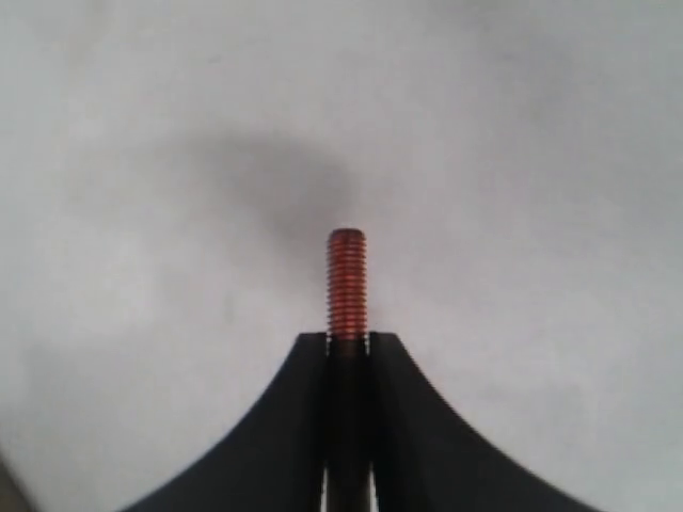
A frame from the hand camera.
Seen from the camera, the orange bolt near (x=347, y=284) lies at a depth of 10.8 cm.
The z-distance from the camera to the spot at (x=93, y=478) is 19.3 cm.
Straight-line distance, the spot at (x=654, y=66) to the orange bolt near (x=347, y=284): 9.4 cm.
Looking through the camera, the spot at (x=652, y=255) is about 14.1 cm away.
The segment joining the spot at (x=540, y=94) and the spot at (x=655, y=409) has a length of 9.4 cm.
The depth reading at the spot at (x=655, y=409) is 15.0 cm.
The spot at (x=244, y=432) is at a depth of 7.7 cm.
